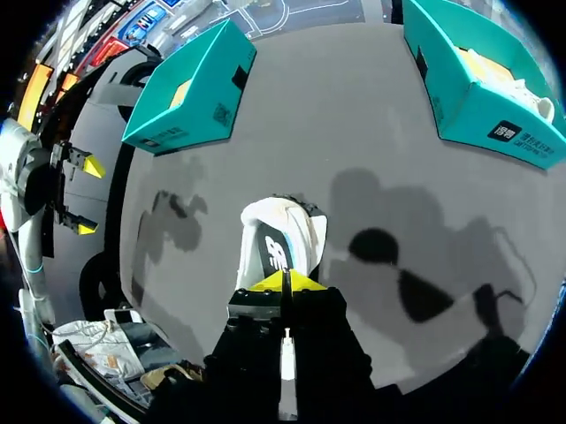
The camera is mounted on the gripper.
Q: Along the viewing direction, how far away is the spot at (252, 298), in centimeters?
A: Roughly 7.7 centimeters.
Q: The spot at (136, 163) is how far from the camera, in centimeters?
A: About 57.9 centimeters from the camera.
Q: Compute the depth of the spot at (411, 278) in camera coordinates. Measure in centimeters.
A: I'd estimate 20.8 centimeters.
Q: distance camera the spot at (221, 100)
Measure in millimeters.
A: Estimated at 324 millimeters.
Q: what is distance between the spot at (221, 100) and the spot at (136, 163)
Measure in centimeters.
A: Somewhere around 55.2 centimeters.
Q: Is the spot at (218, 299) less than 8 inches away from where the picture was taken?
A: no
